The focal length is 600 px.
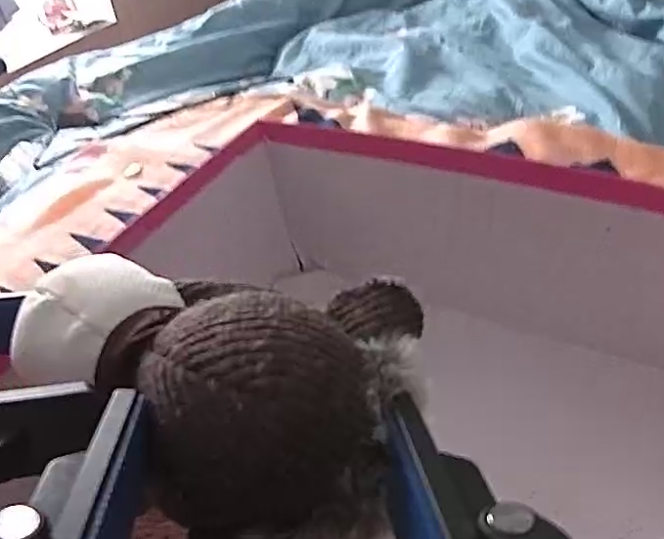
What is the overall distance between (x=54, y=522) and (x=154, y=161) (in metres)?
0.50

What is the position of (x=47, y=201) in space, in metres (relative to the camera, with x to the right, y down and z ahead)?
(-0.264, -0.063, 0.513)

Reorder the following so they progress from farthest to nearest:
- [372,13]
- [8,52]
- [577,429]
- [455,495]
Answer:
[8,52], [372,13], [577,429], [455,495]

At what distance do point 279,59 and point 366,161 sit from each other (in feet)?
2.73

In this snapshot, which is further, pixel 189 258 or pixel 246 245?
pixel 246 245

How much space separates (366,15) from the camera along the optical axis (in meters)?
1.14

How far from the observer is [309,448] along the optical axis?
10.3 cm

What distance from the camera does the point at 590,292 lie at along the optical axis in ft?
0.88

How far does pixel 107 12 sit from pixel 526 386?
2408 millimetres

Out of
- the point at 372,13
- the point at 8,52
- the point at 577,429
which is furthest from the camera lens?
the point at 8,52

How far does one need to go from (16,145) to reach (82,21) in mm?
1619

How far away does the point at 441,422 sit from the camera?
27.8cm

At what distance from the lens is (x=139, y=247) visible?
26.6cm

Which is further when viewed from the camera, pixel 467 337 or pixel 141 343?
pixel 467 337

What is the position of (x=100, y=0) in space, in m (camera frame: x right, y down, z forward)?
(-0.921, -1.104, 2.144)

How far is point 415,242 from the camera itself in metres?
0.31

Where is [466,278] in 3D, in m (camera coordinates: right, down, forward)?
(0.070, 0.005, 0.308)

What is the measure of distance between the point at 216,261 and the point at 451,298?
12.8 cm

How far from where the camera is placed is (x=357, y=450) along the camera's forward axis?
0.11m

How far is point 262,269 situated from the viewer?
354mm

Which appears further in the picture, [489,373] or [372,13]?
[372,13]

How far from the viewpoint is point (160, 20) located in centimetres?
235.6

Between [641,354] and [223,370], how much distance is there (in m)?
0.25
